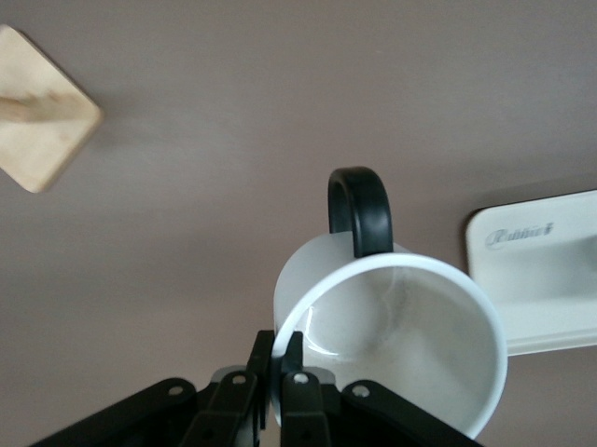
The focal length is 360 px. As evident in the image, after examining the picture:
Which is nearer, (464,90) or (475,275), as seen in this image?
(464,90)

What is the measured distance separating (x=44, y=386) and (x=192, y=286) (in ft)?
1.011

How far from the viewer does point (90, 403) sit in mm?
580

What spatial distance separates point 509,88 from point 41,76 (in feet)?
2.002

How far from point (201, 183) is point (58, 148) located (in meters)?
0.200

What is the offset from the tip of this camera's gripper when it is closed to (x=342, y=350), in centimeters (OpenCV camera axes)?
(3.5, 1.3, 5.5)

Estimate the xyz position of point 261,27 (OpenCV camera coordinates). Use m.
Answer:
(-0.051, -0.256, 0.459)

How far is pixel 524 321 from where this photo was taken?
0.512 metres

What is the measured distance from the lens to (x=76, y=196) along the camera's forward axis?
0.515 m

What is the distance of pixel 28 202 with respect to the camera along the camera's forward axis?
52.0 centimetres

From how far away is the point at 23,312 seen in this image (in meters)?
0.555

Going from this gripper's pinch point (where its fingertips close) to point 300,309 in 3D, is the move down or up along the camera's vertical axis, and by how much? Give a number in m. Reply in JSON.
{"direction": "up", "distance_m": 0.031}

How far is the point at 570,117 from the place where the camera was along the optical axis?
46.1 cm

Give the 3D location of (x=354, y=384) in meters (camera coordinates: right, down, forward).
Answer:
(0.017, 0.050, 0.114)

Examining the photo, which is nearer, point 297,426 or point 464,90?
point 297,426

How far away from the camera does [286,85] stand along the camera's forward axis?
1.548 feet

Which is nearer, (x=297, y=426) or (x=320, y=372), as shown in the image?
(x=297, y=426)

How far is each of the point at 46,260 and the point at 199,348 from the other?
0.867 ft

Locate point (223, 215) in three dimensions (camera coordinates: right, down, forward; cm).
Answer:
(-11.0, -1.7, 51.0)

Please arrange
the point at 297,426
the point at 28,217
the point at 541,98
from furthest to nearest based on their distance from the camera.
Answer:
1. the point at 28,217
2. the point at 541,98
3. the point at 297,426

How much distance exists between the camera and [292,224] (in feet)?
1.664

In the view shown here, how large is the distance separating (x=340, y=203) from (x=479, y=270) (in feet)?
1.323

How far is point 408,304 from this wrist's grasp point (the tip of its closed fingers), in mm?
84

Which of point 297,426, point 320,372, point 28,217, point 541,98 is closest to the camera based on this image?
point 297,426

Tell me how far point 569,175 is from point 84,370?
76.6 centimetres

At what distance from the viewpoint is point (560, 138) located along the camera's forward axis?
467 millimetres

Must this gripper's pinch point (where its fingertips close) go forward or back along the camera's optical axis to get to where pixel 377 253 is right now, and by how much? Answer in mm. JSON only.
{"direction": "back", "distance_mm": 26}
